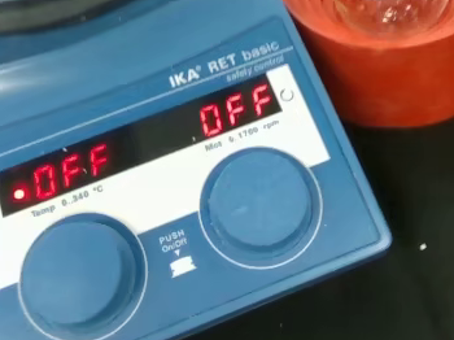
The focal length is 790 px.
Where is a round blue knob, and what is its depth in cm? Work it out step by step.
Position in the image: (79, 265)
Edges: (21, 275), (135, 275)
Apparent size = 135 − 21 = 114 px
True size ≈ 3.6 cm
Depth = focal length × true size ÷ apparent size = 790 × 3.6 ÷ 114 = 24.9 cm
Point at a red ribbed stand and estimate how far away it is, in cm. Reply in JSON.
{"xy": [420, 79], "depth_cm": 30.5}
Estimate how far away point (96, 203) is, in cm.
26.9
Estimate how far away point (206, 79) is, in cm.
28.8
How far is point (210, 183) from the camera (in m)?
0.27
